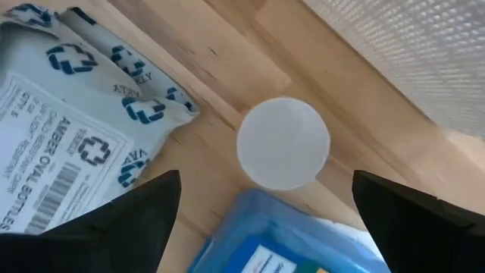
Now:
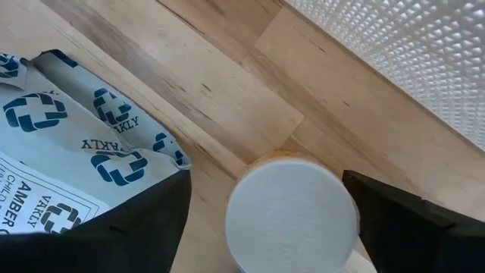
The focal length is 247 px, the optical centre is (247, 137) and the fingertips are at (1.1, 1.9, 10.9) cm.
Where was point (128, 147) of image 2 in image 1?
[147, 96]
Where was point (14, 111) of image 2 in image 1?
[55, 57]
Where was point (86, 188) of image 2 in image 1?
[116, 124]
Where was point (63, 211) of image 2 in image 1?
[96, 143]
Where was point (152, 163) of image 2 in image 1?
[169, 108]
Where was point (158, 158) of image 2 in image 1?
[173, 105]
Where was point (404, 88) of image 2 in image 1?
[370, 60]
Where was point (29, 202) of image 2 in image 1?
[68, 134]
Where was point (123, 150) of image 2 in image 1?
[144, 98]
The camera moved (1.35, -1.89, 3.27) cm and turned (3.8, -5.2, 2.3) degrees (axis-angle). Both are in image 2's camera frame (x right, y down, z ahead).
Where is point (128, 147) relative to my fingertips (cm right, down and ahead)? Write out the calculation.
Same point in image 1: (147, 96)
Lens distortion: small
Without the rotation = (147, 96) rotated by (-3.8, 5.2, -2.3) degrees = (172, 117)
Shift in x = 172 - 128 = 44 px
Pixels from centre = 172 - 247 = -75 px
Depth = (focal length * move right - pixels from centre * move ahead) / shift = (247 * 1.35 - (-75) * 3.27) / 44 = (333.45 - (-245.25)) / 44 = 578.7 / 44 = 13.2 cm
Right of the camera = (x - centre x) * depth / focal length = (128 - 247) * 13.2 / 247 = -6.4 cm
Down from the camera = (y - centre y) * depth / focal length = (147 - 137) * 13.2 / 247 = 0.5 cm
From the fingertips = (right, down, depth) - fingertips = (-6.4, 0.5, 13.2) - (1.1, 1.9, 10.9) = (-7.5, -1.4, 2.3) cm
Between the fingers? no
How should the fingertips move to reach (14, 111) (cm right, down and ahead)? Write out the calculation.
Same point in image 1: (55, 57)
Lens distortion: small
Without the rotation = (55, 57) rotated by (-3.8, 5.2, -2.3) degrees = (89, 86)
Shift in x = 89 - 14 = 75 px
Pixels from centre = 89 - 247 = -158 px
Depth = (focal length * move right - pixels from centre * move ahead) / shift = (247 * 1.35 - (-158) * 3.27) / 75 = (333.45 - (-516.66)) / 75 = 850.11 / 75 = 11.3 cm
Right of the camera ≈ -10.9 cm
Down from the camera ≈ -1.2 cm
From the fingertips = (right, down, depth) - fingertips = (-10.9, -1.2, 11.3) - (1.1, 1.9, 10.9) = (-12.0, -3.1, 0.4) cm
Between the fingers? no
